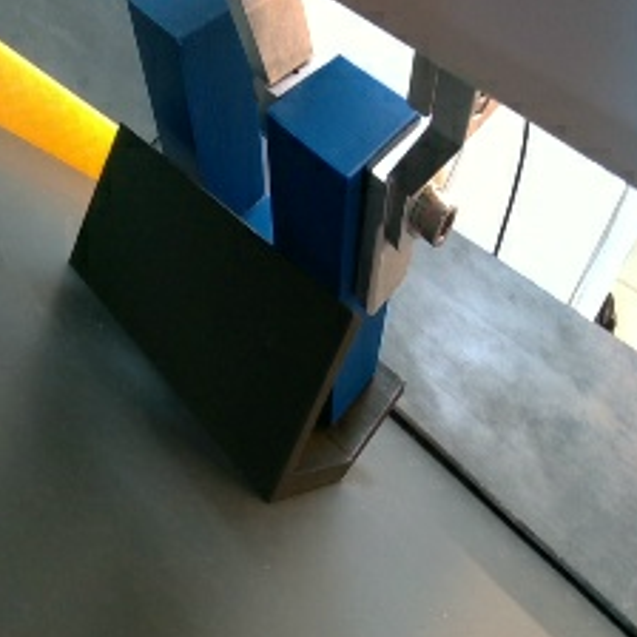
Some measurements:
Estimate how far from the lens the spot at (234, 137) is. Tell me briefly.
Somewhere near 167 millimetres.
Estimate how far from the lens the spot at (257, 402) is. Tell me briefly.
Somewhere near 136 millimetres.
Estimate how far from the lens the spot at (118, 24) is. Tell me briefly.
Somewhere near 507 millimetres.
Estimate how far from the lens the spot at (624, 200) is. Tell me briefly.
Somewhere near 512 millimetres.
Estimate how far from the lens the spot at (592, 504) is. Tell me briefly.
Somewhere near 318 millimetres.
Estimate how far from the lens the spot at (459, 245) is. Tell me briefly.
Somewhere near 468 millimetres.
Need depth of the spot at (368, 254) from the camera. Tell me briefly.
Estimated at 121 millimetres.
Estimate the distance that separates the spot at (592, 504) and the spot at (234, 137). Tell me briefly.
312 millimetres or so.
